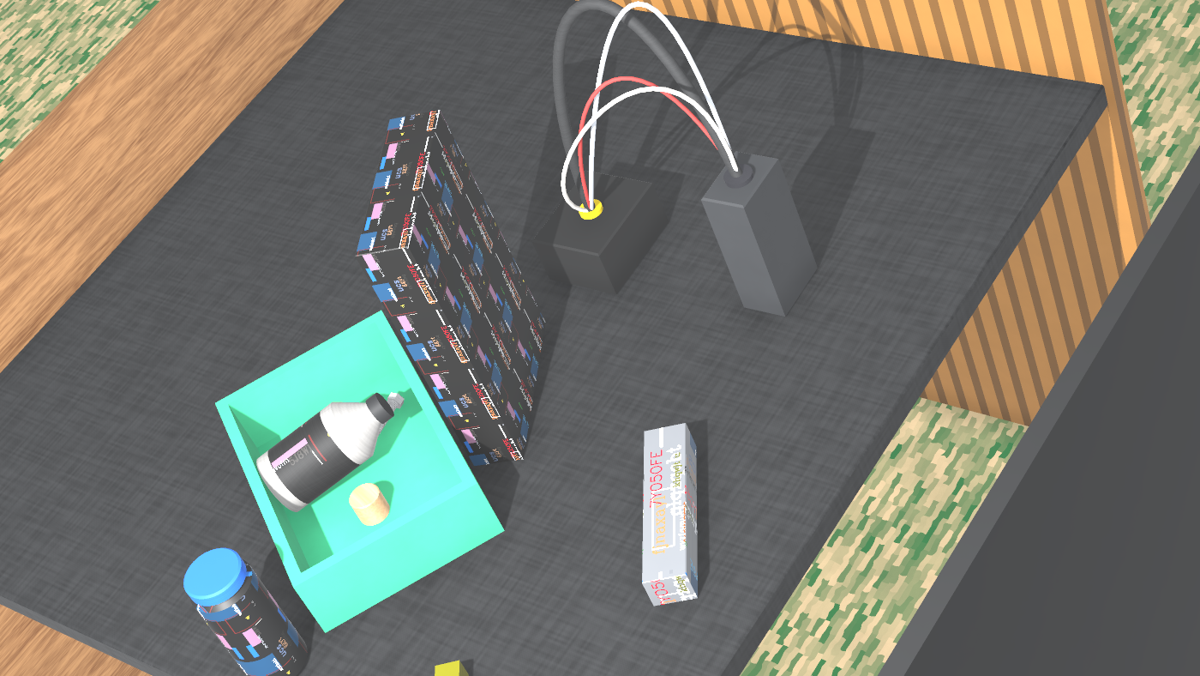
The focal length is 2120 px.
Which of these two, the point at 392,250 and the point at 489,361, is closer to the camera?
the point at 392,250

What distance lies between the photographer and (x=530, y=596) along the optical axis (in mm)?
2013

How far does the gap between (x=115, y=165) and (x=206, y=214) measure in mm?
124

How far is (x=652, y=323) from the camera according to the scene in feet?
7.263

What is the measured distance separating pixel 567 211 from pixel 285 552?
49.3 centimetres

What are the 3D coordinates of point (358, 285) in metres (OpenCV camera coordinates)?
(-0.274, -0.060, 2.414)

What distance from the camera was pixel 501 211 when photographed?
2.421m

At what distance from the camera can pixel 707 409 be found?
2.104 metres

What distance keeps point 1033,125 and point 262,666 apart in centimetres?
96.6

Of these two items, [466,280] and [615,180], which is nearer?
[466,280]

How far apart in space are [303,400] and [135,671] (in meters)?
0.715

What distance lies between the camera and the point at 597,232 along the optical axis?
2.244 m

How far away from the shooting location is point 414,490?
2.156 meters

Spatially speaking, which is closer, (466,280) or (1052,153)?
(466,280)

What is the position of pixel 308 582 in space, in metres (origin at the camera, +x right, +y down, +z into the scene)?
(-0.277, 0.232, 2.019)

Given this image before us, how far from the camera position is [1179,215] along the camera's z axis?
6.289 feet

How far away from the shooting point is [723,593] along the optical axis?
1941mm

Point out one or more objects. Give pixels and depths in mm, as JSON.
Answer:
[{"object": "bottle", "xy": [323, 450], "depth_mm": 2134}, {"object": "jar", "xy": [244, 615], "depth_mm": 1961}]
